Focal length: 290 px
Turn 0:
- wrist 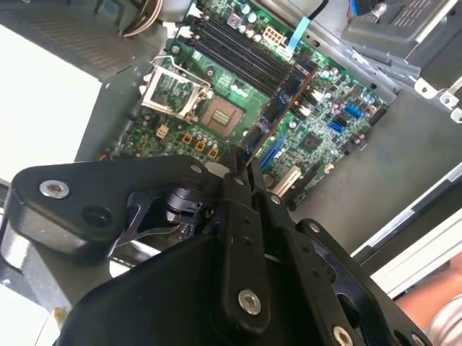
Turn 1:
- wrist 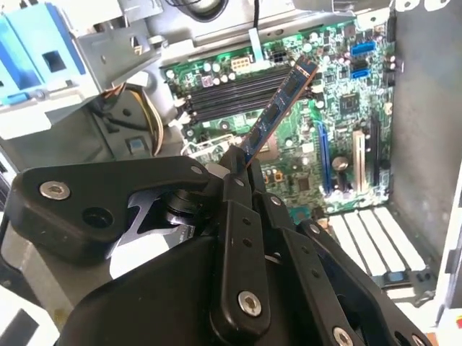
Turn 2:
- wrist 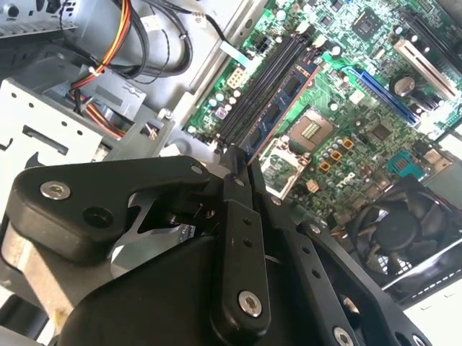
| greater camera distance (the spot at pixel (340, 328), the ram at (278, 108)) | The ram at (278, 108). |
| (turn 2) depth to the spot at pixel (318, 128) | 32.6 cm. |
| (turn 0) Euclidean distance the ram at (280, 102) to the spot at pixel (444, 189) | 15.2 cm. |
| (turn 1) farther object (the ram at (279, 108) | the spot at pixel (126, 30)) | The spot at pixel (126, 30). |
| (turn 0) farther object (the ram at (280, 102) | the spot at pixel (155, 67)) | The spot at pixel (155, 67). |
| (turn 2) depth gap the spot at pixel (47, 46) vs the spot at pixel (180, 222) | 12.9 cm. |
